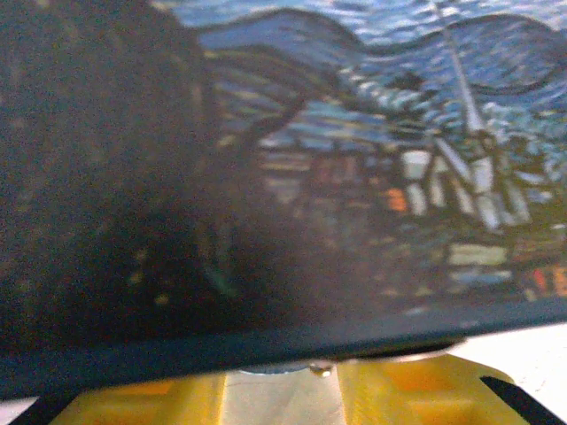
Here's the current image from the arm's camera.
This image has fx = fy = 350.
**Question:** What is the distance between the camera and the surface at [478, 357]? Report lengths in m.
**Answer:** 0.121 m

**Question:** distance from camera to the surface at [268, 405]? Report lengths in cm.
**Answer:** 9.7 cm

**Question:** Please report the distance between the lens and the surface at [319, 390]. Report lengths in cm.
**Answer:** 10.1 cm

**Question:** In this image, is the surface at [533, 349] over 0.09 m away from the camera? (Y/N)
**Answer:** Y

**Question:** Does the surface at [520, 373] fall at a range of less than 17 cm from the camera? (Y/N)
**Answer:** Y

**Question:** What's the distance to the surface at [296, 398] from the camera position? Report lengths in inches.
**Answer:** 3.9 in

